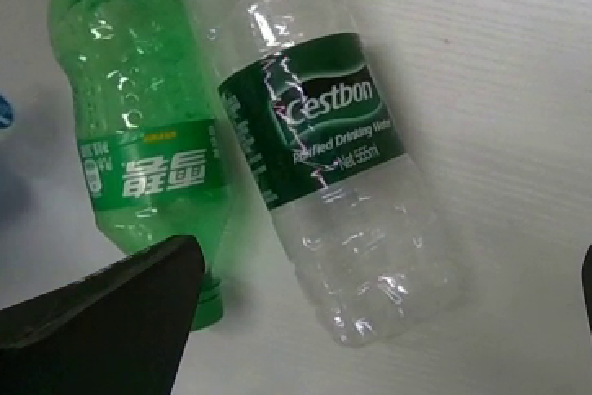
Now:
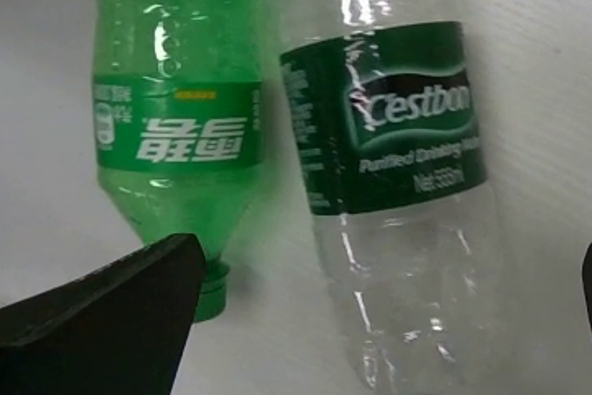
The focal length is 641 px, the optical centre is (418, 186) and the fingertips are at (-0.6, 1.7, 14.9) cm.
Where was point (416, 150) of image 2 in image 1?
[334, 137]
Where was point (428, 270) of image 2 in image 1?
[366, 233]
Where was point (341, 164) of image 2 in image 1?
[278, 161]
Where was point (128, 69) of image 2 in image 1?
[102, 127]
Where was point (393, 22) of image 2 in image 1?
[295, 41]
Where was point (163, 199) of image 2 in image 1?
[152, 227]
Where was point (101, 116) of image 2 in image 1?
[89, 170]
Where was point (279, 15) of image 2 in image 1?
[211, 58]
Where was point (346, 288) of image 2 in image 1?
[306, 263]
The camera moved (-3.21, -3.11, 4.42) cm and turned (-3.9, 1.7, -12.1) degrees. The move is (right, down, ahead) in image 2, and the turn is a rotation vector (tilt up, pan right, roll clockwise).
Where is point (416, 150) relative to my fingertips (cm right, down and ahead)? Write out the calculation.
In image 1: (334, 137)
Lens distortion: small
With the camera's turn undone = (334, 137) rotated by (3.9, -1.7, 12.1) degrees = (331, 74)
Shift in x = 331 - 416 = -85 px
Pixels from centre = 331 - 418 = -87 px
Depth = (focal length · move right - pixels from centre · move ahead) / shift = (641 · (-3.21) - (-87) · 4.42) / (-85) = (-2057.61 - (-384.54)) / (-85) = -1673.07 / (-85) = 19.7 cm
Right of the camera = (x - centre x) · depth / focal length = (416 - 418) · 19.7 / 641 = -0.1 cm
Down from the camera = (y - centre y) · depth / focal length = (150 - 186) · 19.7 / 641 = -1.1 cm
Offset = (right, down, depth) - fingertips = (-0.1, -1.1, 19.7) - (-0.6, 1.7, 14.9) = (0.5, -2.8, 4.8) cm
Would the fingertips close on that exact spot? no
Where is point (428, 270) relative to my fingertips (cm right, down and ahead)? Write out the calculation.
In image 1: (366, 233)
Lens distortion: small
With the camera's turn undone = (366, 233) rotated by (3.9, -1.7, 12.1) degrees = (343, 176)
Shift in y = 176 - 270 = -94 px
Pixels from centre = 176 - 186 = -10 px
Depth = (focal length · move down - pixels from centre · move ahead) / shift = (641 · (-3.11) - (-10) · 4.42) / (-94) = (-1993.51 - (-44.2)) / (-94) = -1949.31 / (-94) = 20.7 cm
Right of the camera = (x - centre x) · depth / focal length = (428 - 418) · 20.7 / 641 = 0.3 cm
Down from the camera = (y - centre y) · depth / focal length = (270 - 186) · 20.7 / 641 = 2.7 cm
Offset = (right, down, depth) - fingertips = (0.3, 2.7, 20.7) - (-0.6, 1.7, 14.9) = (0.9, 1.0, 5.8) cm
Would the fingertips close on that exact spot? no
